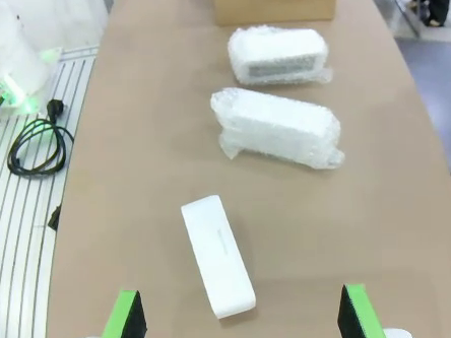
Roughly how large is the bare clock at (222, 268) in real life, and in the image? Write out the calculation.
Physical size ~ 13.9 cm
Endpoints: (199, 199), (237, 314)
Apparent size = sqrt((237 - 199)**2 + (314 - 199)**2) = 121 px
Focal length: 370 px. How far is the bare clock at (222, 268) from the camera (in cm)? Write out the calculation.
Distance from the camera = focal length * physical size / apparent size = 370 * 13.9 / 121 = 42.5 cm
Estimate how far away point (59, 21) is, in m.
1.74
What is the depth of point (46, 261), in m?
0.62
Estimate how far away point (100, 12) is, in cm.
187.3
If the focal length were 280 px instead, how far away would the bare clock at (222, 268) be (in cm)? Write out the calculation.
Distance from the camera = focal length * physical size / apparent size = 280 * 13.9 / 121 = 32.2 cm
